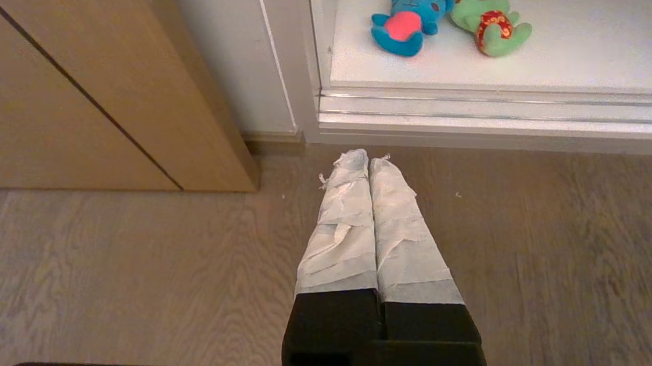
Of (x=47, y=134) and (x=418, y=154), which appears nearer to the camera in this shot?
(x=47, y=134)

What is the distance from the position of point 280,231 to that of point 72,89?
1.438ft

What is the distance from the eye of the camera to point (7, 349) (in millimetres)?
726

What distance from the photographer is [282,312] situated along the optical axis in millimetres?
713

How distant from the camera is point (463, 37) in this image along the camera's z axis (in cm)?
85.5

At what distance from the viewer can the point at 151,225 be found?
0.810 metres

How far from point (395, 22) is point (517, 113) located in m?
0.320

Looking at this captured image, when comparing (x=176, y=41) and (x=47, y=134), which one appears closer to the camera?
(x=176, y=41)

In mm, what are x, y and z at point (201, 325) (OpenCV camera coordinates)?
(-237, 272, 714)

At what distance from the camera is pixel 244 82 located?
65.8 centimetres

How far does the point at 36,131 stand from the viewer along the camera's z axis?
1.942 ft

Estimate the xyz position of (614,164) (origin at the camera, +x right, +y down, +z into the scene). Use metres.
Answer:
(0.619, -0.040, 0.794)

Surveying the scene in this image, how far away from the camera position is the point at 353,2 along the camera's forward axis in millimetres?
932

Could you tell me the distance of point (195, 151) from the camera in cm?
63.9

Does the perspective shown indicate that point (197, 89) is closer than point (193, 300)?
Yes

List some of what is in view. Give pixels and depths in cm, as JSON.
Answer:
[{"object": "brown wooden side panel", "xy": [61, 78], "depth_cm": 47.2}, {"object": "wood floor", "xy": [131, 268], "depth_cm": 77.3}]

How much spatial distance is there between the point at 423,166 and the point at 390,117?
13.0cm

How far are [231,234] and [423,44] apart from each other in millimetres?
601
